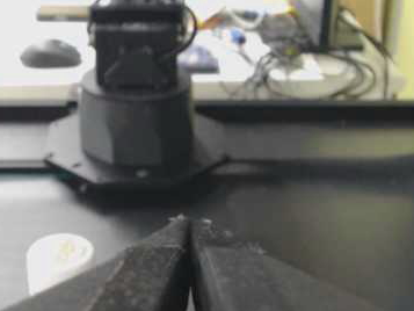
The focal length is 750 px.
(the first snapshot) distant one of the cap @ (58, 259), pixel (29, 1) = pixel (29, 1)
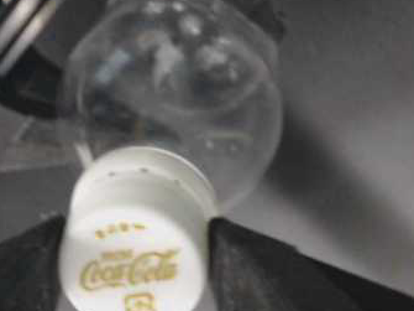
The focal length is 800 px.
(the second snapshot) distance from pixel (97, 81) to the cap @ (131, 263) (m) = 0.076
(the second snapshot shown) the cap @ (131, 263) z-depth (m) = 0.167
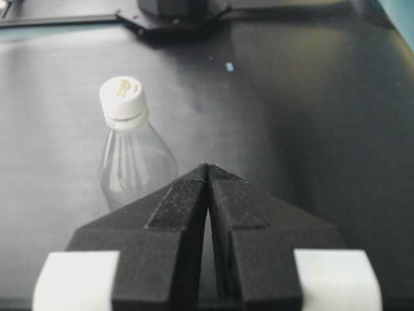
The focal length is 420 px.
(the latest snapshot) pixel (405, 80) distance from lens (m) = 0.632
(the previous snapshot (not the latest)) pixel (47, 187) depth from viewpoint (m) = 0.385
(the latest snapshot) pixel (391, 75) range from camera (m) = 0.642
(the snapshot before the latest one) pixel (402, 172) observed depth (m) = 0.372
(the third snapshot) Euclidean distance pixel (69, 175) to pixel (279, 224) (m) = 0.469
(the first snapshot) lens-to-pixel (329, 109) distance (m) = 1.036
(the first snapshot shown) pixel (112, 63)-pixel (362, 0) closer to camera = pixel (112, 63)
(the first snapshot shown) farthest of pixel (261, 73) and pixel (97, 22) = pixel (261, 73)
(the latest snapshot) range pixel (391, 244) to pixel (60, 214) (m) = 0.361
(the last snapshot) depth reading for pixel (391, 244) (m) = 0.437
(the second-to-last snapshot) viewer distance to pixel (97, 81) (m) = 0.227
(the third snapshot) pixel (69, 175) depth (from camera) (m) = 0.522
